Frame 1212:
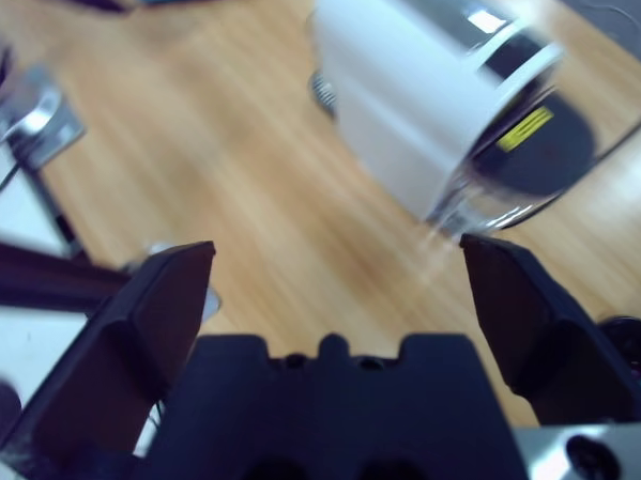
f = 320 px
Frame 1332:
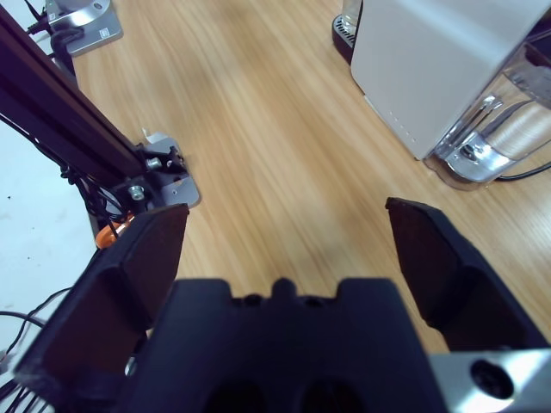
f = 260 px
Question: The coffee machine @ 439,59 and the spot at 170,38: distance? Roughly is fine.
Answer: 42 cm

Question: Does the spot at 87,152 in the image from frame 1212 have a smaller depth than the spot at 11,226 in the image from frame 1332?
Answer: nope

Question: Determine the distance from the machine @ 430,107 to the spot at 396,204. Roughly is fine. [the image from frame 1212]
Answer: 18 cm

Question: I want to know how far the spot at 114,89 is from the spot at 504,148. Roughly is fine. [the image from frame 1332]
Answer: 52 cm

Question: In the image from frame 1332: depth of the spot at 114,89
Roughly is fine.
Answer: 40 cm

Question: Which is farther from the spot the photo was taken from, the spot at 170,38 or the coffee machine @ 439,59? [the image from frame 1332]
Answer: the spot at 170,38

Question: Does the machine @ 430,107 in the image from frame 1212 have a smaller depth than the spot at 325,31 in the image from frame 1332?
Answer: yep

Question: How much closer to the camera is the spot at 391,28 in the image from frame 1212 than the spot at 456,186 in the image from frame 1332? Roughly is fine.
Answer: 6 cm

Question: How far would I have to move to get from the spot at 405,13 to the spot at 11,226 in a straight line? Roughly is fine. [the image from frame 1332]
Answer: 54 cm

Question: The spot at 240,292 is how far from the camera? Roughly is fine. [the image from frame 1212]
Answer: 42 cm

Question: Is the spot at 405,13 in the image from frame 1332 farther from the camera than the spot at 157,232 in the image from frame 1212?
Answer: nope

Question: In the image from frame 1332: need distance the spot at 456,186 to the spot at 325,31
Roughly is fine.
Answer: 32 cm

